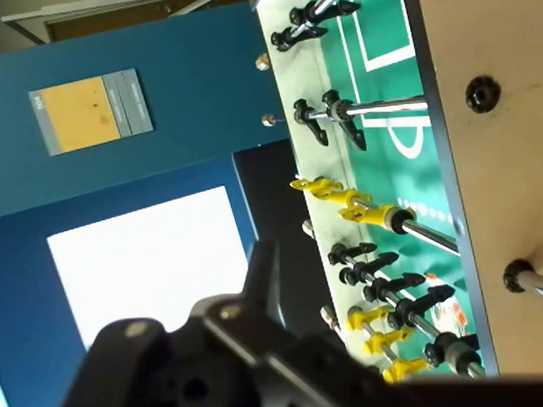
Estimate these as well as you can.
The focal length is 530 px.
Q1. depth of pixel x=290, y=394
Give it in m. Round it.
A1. approx. 0.1 m

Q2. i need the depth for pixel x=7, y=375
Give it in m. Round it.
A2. approx. 3.6 m

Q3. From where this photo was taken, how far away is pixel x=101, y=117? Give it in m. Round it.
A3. approx. 1.9 m

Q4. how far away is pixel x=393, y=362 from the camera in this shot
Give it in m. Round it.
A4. approx. 0.9 m

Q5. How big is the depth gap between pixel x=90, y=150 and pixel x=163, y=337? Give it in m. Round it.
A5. approx. 1.8 m

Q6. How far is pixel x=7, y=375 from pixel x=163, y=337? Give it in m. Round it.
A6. approx. 4.0 m

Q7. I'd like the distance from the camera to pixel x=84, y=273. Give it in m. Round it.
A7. approx. 3.5 m

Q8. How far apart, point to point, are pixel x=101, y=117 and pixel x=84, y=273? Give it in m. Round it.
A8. approx. 1.9 m

